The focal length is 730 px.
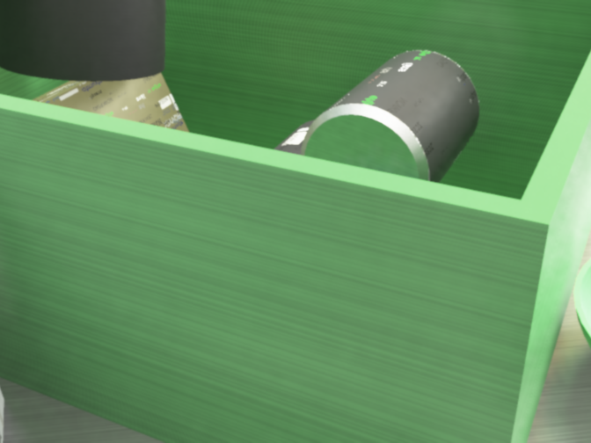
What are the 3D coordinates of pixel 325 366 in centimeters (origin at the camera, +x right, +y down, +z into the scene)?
(1.2, 5.6, 28.2)

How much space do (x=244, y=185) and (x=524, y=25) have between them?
0.962ft

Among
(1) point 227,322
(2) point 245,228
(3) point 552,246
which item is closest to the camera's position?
(3) point 552,246

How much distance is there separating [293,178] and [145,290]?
0.101 meters

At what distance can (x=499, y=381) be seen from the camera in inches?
9.66

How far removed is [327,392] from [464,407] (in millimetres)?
56

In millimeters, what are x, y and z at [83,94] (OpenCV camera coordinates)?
(-135, -81, 474)

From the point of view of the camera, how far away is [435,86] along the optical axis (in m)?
0.411

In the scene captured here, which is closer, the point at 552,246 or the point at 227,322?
the point at 552,246

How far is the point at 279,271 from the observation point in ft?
0.876

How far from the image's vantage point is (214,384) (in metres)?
0.321

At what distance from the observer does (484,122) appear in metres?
0.514

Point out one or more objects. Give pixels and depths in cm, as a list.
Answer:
- can (400,119): 36.8 cm

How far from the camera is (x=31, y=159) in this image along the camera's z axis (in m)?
0.300

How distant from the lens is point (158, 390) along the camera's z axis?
34.3 cm

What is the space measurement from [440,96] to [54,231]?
0.218m

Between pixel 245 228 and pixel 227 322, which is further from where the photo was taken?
pixel 227 322

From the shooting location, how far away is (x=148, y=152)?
10.53 inches
